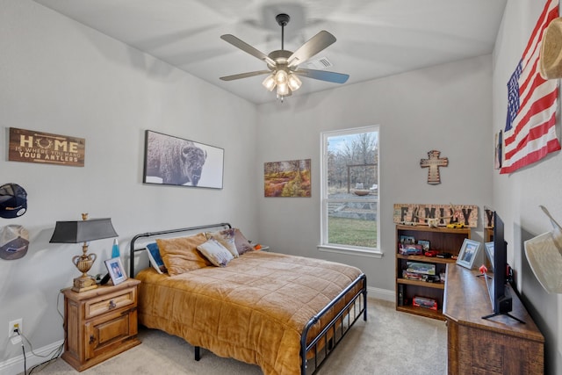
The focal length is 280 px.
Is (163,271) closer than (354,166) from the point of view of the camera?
Yes

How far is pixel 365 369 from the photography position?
2.24 meters

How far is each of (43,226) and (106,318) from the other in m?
0.95

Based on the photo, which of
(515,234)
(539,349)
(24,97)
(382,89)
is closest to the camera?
(539,349)

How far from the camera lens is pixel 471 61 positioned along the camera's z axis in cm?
327

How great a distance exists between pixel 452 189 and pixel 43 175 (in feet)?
13.9

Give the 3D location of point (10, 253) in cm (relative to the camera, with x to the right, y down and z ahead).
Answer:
(-210, 51, 217)

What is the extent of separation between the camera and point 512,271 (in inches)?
79.0

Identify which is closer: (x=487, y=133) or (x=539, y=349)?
(x=539, y=349)

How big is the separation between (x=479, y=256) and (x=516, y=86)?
6.89 feet

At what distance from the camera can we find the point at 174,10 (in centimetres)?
247

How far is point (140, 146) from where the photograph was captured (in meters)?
3.15

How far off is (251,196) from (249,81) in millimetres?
1861

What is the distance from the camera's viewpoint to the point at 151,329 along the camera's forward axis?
2914 mm

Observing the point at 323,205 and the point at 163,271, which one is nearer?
the point at 163,271

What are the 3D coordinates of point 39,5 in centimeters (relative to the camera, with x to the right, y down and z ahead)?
(-206, -155, 237)

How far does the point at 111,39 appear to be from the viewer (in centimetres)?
288

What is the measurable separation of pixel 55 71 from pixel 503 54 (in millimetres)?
3987

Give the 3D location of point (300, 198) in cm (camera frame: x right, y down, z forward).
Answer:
(32, 17, 448)

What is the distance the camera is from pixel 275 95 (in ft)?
14.7

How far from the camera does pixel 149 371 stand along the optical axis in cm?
222

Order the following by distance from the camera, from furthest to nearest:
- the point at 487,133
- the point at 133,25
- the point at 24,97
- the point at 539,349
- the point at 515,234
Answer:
the point at 487,133, the point at 133,25, the point at 24,97, the point at 515,234, the point at 539,349

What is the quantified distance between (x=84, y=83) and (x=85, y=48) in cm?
34
